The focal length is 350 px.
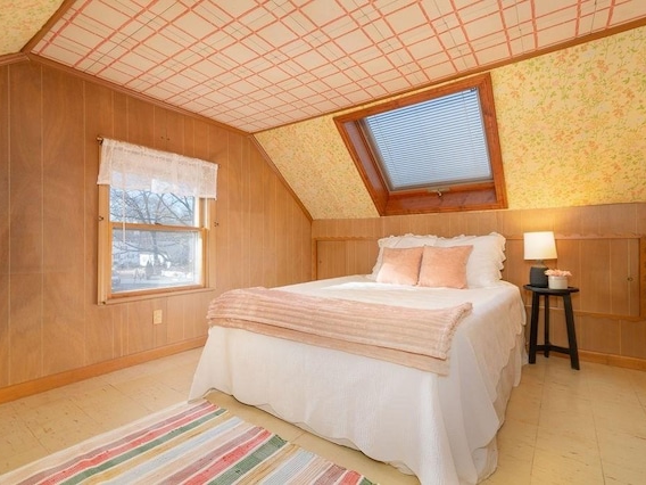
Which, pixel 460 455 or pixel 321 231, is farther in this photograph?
pixel 321 231

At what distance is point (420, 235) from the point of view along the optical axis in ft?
11.7

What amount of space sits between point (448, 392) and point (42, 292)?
2.46 meters

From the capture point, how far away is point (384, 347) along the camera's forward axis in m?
1.46

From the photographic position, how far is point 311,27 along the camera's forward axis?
1874mm

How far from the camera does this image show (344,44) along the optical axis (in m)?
2.04

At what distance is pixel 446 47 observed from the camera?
6.73 ft

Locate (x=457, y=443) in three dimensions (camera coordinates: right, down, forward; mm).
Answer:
(505, 756, 1333)

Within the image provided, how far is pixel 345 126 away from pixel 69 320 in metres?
2.61

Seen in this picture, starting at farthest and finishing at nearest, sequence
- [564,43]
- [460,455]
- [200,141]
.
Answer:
[200,141] → [564,43] → [460,455]

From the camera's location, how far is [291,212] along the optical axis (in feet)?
13.6

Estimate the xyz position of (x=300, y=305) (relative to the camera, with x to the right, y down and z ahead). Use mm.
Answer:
(-116, 325, 1794)

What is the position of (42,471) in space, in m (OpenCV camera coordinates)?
(-1.18, 0.96, 1.42)

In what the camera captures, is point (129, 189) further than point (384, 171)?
No

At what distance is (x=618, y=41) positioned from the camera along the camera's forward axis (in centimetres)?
195

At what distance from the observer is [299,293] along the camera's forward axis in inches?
84.1

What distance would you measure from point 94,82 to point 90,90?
7 centimetres

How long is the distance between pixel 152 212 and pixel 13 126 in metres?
1.01

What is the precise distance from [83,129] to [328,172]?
7.00 ft

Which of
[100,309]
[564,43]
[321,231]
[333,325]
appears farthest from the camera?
[321,231]

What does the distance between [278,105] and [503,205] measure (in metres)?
2.13

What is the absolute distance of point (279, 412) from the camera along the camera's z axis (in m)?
1.84

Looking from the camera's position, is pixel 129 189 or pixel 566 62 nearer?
pixel 566 62
